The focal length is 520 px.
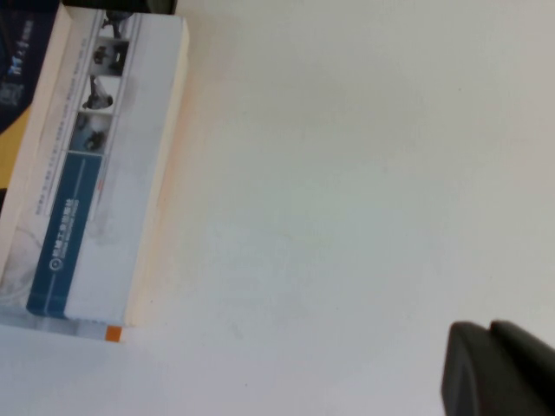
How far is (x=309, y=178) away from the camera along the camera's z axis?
35.6 centimetres

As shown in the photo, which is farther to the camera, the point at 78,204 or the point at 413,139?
the point at 413,139

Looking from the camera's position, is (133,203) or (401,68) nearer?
(133,203)

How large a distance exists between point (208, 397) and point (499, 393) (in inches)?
10.12

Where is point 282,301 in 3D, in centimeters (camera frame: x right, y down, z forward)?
(0.4, 5.2, 33.3)

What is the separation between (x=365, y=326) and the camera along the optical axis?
32.9cm

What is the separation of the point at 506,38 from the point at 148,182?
0.912 ft

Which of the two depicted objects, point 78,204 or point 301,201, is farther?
point 301,201

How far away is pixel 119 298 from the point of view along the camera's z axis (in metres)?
0.28

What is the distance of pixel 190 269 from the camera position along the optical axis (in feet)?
1.11

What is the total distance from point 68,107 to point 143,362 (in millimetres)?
160

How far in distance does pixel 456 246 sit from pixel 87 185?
9.11 inches

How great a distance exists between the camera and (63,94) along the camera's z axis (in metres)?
0.32

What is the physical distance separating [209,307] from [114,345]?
6.1 cm

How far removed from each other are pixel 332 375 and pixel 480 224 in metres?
0.14

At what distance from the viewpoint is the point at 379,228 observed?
34.7cm

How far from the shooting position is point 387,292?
335 millimetres

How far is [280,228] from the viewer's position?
346 millimetres

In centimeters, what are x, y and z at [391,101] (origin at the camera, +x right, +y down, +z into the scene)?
(8.1, -8.3, 37.2)

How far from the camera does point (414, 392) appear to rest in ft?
1.05

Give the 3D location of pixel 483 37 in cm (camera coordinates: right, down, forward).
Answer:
(15.1, -13.2, 38.6)
